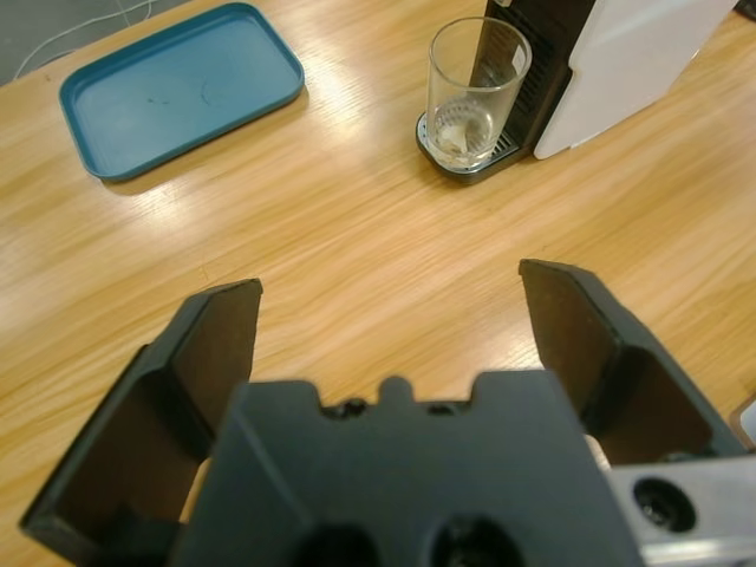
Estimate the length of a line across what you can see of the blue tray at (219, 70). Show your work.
Actual size ≈ 24.1 cm
Edge pixels: (75, 137), (282, 39)
Size in pixels = sqrt((282 - 75)^2 + (137 - 39)^2) = 229 px
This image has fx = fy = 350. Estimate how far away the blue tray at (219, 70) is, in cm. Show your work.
Depth = focal length * actual size / size in pixels = 350 * 24.1 / 229 = 36.8 cm
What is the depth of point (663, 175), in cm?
34.5
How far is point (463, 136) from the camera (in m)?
0.285
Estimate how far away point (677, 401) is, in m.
0.064
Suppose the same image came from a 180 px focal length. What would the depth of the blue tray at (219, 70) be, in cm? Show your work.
Depth = focal length * actual size / size in pixels = 180 * 24.1 / 229 = 18.9 cm
